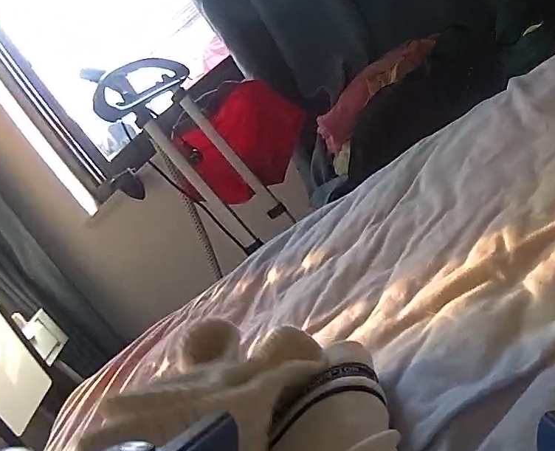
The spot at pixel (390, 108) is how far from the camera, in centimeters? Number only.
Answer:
114.4
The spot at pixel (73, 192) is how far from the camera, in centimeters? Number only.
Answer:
193.3
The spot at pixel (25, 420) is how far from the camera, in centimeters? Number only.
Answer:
142.5
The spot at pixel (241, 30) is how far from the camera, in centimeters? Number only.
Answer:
156.6
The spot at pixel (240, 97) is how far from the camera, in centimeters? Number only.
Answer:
138.9
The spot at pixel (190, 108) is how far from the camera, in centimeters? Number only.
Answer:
139.5
